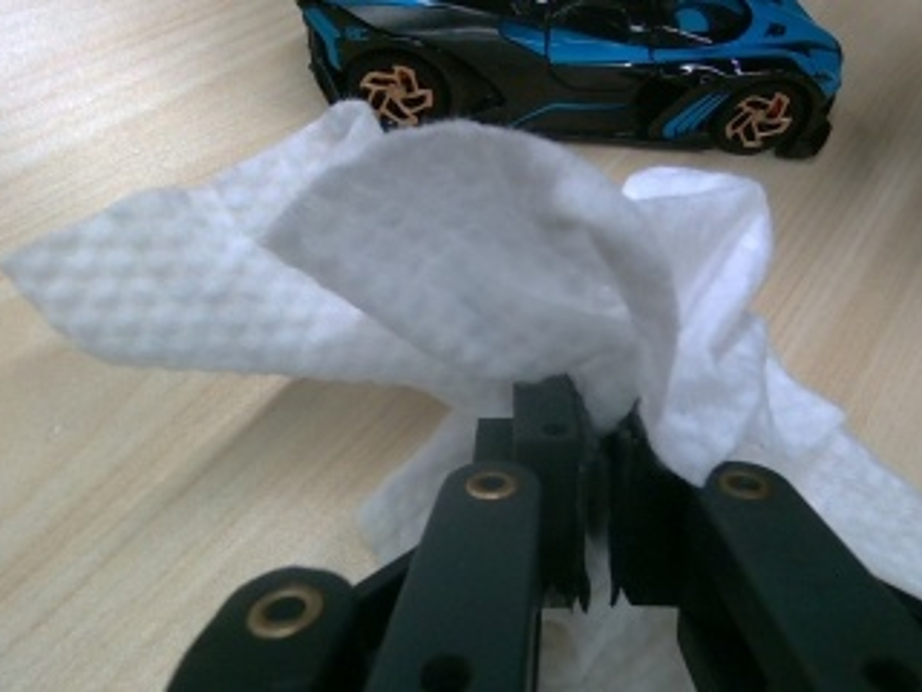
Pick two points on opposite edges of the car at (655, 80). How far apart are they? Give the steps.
Real size ≈ 12.6 cm
Edge pixels: (318, 80), (839, 80)
Size in pixels = 839 - 318 = 521 px
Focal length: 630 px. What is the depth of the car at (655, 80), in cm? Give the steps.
Depth = focal length · real size / size in pixels = 630 · 12.6 / 521 = 15.2 cm
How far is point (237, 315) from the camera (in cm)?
8.4
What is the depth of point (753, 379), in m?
0.087
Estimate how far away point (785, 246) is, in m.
0.150
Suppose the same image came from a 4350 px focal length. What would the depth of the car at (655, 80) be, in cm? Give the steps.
Depth = focal length · real size / size in pixels = 4350 · 12.6 / 521 = 105.2 cm
